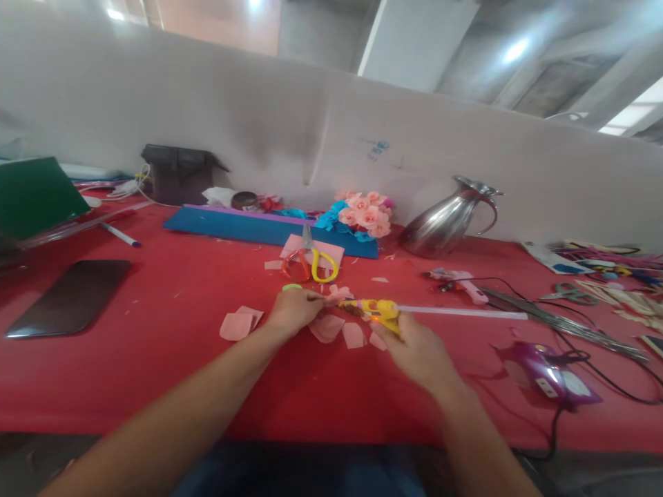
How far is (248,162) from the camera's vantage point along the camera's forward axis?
1.811 feet

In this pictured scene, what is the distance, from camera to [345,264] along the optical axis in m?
0.503

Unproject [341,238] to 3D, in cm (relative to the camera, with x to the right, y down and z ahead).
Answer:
(2.6, -3.5, 55.7)

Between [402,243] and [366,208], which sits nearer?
[366,208]

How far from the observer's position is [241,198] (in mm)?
614

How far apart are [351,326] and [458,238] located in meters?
0.436

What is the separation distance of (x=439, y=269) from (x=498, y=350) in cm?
22.2

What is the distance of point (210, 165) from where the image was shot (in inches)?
21.09

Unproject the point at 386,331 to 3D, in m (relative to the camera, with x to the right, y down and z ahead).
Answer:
(0.075, 0.152, 0.304)

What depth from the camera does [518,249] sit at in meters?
0.797

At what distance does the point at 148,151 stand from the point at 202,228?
273mm

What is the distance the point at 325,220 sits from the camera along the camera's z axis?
1.846 feet

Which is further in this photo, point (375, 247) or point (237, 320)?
point (375, 247)

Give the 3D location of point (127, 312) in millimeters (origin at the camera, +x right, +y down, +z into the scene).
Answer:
(-293, 121, 293)

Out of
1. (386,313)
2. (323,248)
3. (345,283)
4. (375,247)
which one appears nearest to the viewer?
(386,313)

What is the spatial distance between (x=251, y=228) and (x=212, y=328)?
0.989ft

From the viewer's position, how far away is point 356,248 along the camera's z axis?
1.806 feet

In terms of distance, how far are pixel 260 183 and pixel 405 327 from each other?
0.582 metres

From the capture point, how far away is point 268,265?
1.443 ft

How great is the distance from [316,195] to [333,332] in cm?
48.7

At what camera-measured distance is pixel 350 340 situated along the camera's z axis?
342 millimetres

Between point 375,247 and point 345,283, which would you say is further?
point 375,247

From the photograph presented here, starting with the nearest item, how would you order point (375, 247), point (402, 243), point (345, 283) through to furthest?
point (345, 283), point (375, 247), point (402, 243)
